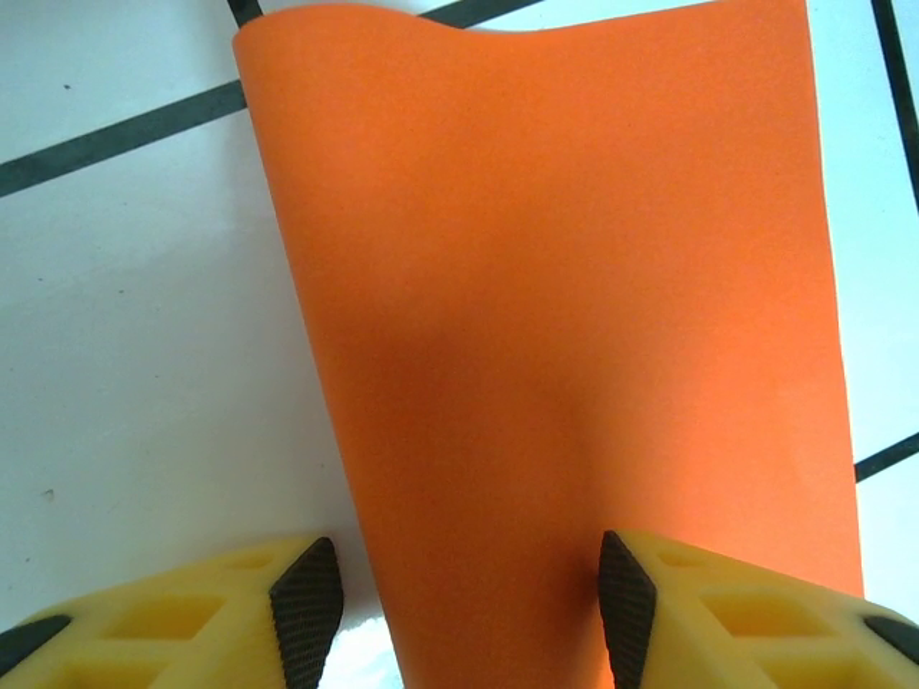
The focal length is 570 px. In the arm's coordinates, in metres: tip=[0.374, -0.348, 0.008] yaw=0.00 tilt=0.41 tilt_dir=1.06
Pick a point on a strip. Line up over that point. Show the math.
Strip: at (882, 460)
Going straight down, the gripper lands at: (465, 554)
Gap right in the picture: about 0.083 m
Gap up in the picture: about 0.010 m
Picture right, in the arm's axes = (cos(yaw), sin(yaw)) = (cos(0.00), sin(0.00)) = (1.000, 0.000)
Picture up, in the arm's axes = (-sin(yaw), cos(yaw)) = (0.000, 1.000)
Move = gap right * picture right + gap up * picture up = 0.083 * (1.000, 0.000) + 0.010 * (0.000, 1.000) = (0.083, 0.010) m
Target = tip + move = (0.374, -0.348) + (0.083, 0.010) = (0.457, -0.338) m
Length of the move = sqrt(0.083^2 + 0.010^2) = 0.084 m
Lined up to begin with (within 0.02 m)? 0.084 >= 0.02, so no
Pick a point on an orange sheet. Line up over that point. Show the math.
Orange sheet: at (556, 240)
Going straight down, the gripper lands at: (465, 554)
Gap right in the picture: about 0.014 m
Gap up in the picture: about 0.051 m
Picture right, in the arm's axes = (cos(yaw), sin(yaw)) = (cos(0.00), sin(0.00)) = (1.000, 0.000)
Picture up, in the arm's axes = (-sin(yaw), cos(yaw)) = (0.000, 1.000)
Move = gap right * picture right + gap up * picture up = 0.014 * (1.000, 0.000) + 0.051 * (0.000, 1.000) = (0.014, 0.051) m
Target = tip + move = (0.374, -0.348) + (0.014, 0.051) = (0.388, -0.297) m
Length of the move = sqrt(0.014^2 + 0.051^2) = 0.053 m
Lined up to begin with (within 0.02 m)? 0.053 >= 0.02, so no
